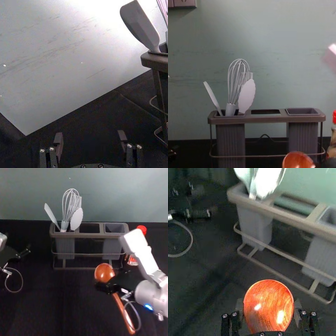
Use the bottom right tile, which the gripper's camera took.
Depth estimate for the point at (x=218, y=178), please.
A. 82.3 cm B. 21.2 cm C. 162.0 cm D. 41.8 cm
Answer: A.
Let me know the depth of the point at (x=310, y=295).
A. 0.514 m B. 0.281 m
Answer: B.
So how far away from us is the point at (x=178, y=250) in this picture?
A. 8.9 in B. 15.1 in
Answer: B.
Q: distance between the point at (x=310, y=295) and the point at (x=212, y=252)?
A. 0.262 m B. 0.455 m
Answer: A.
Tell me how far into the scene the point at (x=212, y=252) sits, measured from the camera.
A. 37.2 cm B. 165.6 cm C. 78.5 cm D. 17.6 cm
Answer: A.
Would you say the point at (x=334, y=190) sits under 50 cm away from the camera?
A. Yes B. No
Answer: B.
